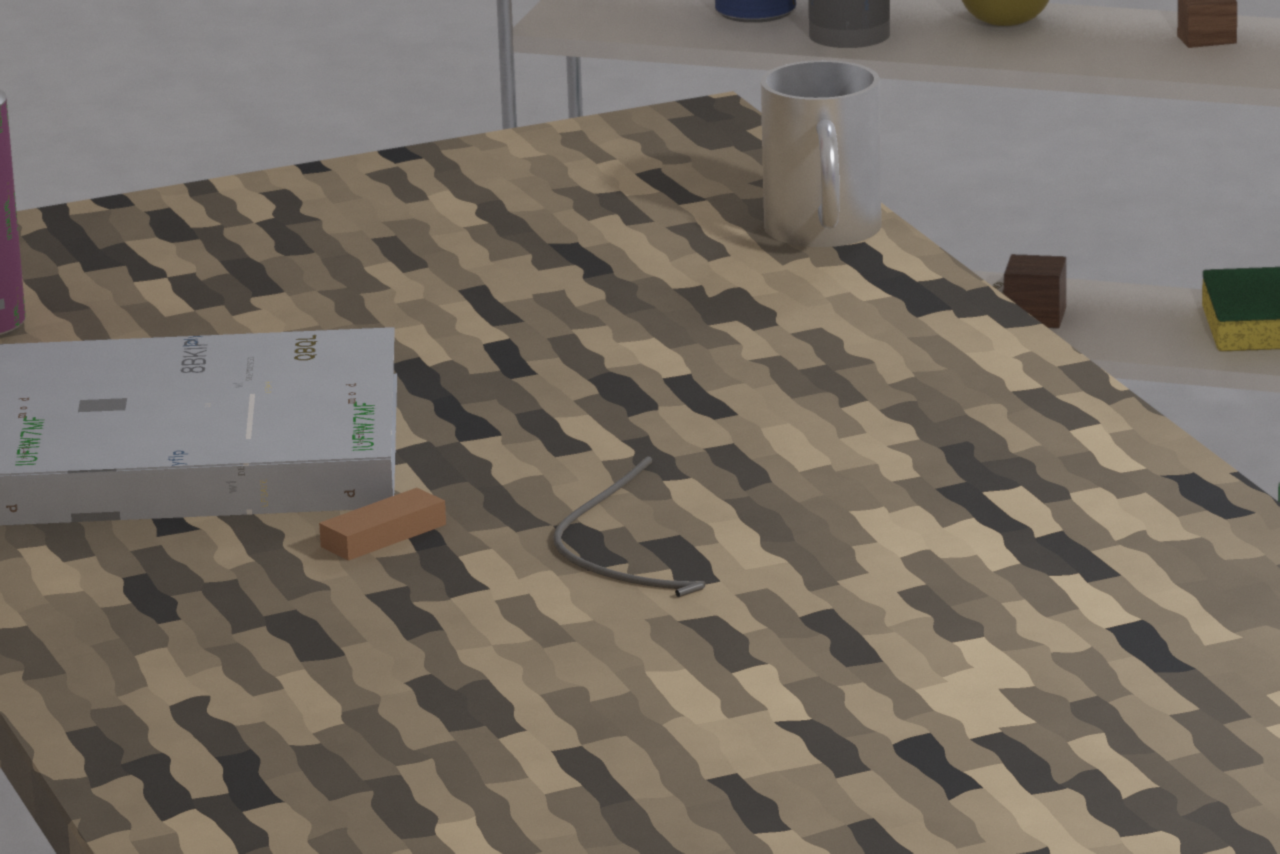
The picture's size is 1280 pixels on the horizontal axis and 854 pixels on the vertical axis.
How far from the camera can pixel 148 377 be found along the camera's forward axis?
2550 millimetres

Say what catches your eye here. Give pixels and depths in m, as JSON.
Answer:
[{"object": "block", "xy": [382, 523], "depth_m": 2.409}]

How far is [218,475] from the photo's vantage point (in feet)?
8.03

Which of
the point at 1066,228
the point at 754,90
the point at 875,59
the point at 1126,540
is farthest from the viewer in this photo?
the point at 754,90

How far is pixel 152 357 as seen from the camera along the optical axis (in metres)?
2.58

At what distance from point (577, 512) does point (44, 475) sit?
10.29 inches

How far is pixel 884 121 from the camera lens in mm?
5250

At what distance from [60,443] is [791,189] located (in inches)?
19.08

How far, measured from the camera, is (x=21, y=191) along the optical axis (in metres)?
5.14

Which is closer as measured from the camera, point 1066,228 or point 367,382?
point 367,382

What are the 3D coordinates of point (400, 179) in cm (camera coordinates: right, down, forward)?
(-13.8, -14.3, 288.4)

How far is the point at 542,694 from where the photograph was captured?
2261mm

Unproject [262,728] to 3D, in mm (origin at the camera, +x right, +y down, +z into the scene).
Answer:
(-169, 135, 2239)

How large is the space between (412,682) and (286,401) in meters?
0.28

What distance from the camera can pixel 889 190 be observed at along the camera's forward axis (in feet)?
16.60

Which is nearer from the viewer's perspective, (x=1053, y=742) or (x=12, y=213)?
(x=1053, y=742)

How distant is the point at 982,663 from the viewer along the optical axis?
2276 mm

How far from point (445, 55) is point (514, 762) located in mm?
3342
